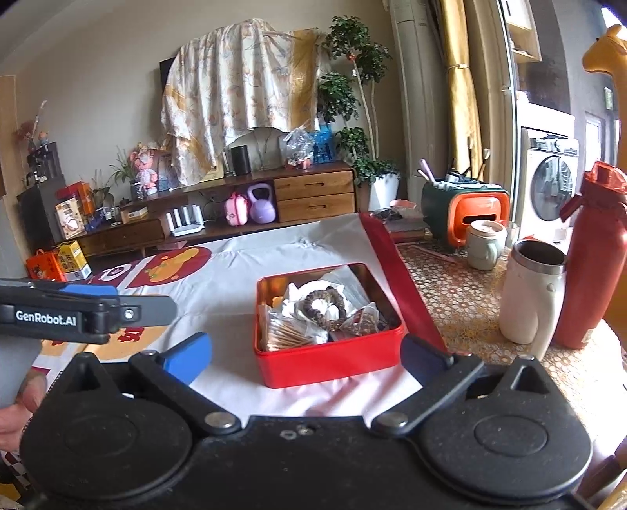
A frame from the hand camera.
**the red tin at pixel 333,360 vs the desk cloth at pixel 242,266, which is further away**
The desk cloth

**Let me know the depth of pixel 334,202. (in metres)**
Roughly 1.76 m

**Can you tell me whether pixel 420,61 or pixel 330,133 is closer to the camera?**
Pixel 420,61

